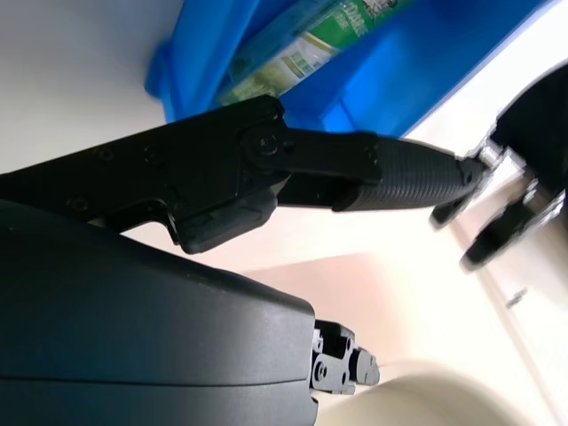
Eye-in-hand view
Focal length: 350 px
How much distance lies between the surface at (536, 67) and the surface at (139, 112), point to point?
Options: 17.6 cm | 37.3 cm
37.3 cm
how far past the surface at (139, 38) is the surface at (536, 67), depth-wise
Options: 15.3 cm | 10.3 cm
15.3 cm
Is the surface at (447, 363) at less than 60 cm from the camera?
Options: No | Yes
No
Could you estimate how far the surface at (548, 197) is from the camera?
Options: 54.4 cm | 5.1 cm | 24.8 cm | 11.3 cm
24.8 cm
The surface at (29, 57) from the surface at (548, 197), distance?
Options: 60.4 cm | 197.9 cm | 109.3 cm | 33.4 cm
33.4 cm
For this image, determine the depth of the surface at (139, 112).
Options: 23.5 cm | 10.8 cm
23.5 cm
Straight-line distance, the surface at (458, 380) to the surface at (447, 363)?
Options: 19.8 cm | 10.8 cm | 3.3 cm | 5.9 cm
10.8 cm
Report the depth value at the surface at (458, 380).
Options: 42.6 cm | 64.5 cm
64.5 cm
